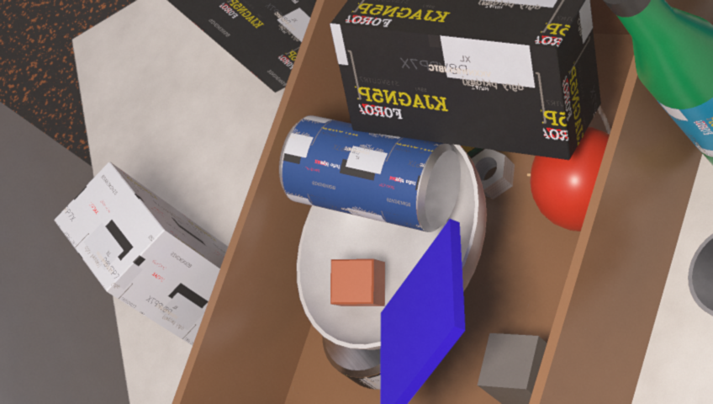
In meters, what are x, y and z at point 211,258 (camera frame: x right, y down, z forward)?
(-0.112, 0.044, 1.473)

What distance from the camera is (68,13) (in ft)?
10.969

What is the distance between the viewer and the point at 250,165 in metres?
1.633

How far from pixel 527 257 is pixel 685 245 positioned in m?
0.126

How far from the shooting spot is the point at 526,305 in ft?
4.658

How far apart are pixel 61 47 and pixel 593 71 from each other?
208.2cm

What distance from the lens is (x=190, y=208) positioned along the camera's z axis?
1.648 metres

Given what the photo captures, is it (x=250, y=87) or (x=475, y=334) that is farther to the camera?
(x=250, y=87)

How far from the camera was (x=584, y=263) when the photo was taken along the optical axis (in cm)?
127.2

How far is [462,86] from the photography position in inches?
52.49

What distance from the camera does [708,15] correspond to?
139.0 centimetres

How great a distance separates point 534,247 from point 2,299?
53.6cm

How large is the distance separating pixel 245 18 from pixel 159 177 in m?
0.193

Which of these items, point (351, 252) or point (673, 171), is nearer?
point (673, 171)

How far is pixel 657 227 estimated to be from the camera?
4.435 feet

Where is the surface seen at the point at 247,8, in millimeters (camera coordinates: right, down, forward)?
(-89, -158, 1557)

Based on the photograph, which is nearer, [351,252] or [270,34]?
[351,252]
